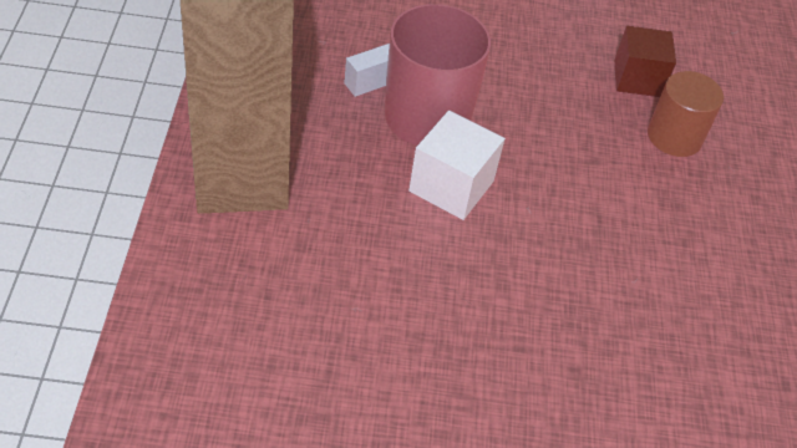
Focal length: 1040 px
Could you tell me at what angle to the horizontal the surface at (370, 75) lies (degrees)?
90 degrees

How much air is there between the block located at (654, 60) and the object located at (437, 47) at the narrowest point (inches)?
3.8 inches

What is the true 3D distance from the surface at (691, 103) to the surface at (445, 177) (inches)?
6.0 inches

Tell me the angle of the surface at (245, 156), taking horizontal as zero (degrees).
90 degrees

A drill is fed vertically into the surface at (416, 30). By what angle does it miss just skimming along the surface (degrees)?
1 degree

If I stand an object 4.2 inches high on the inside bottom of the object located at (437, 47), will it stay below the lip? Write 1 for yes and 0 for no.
0

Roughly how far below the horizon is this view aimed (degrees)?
51 degrees

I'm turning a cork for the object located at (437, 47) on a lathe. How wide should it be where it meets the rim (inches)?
2.1 inches

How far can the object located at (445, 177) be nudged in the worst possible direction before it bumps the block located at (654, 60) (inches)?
4.6 inches

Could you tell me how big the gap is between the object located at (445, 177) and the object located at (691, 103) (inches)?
4.2 inches

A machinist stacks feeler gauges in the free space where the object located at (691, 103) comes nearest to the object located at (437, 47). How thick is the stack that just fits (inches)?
4.2 inches

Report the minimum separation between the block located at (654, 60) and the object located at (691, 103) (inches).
0.7 inches

